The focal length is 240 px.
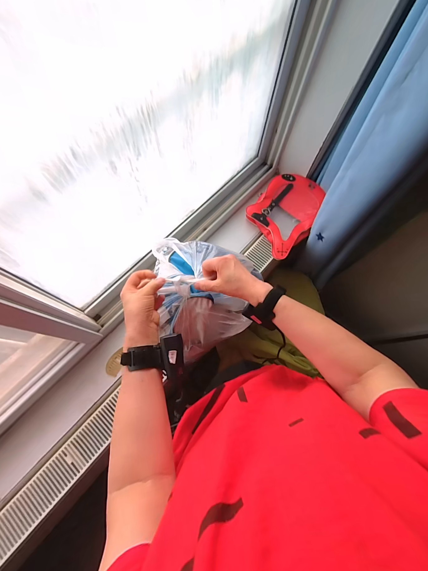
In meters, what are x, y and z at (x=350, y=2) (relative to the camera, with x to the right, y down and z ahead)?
(0.316, -0.652, 0.543)

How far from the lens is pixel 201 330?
51.4 centimetres

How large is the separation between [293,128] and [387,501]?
0.990 metres

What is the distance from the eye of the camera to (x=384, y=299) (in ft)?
4.591

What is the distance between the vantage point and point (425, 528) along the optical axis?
146 millimetres

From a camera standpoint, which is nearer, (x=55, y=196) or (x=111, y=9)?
(x=111, y=9)

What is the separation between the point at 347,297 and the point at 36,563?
1992 mm

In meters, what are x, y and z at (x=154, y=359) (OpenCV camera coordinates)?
(-0.095, 0.118, 0.375)

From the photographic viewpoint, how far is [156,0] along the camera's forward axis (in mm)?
349

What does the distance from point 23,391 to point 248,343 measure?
0.837 m

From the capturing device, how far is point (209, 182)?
2.634 feet

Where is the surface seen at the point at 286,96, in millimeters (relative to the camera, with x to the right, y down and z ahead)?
(231, -602, 752)

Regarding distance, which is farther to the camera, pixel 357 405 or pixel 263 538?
pixel 357 405

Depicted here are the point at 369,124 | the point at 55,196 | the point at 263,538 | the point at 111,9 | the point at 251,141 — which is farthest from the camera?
the point at 251,141

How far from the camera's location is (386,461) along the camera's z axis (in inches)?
7.57

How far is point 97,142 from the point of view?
407 mm

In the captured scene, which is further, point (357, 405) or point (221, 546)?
point (357, 405)

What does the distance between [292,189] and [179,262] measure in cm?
64.2

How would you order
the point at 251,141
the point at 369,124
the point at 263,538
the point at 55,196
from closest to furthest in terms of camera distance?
the point at 263,538 → the point at 55,196 → the point at 369,124 → the point at 251,141

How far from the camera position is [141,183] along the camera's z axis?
556 millimetres

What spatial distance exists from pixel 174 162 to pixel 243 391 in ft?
1.801

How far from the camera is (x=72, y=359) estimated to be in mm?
685

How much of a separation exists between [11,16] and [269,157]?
85.5 centimetres
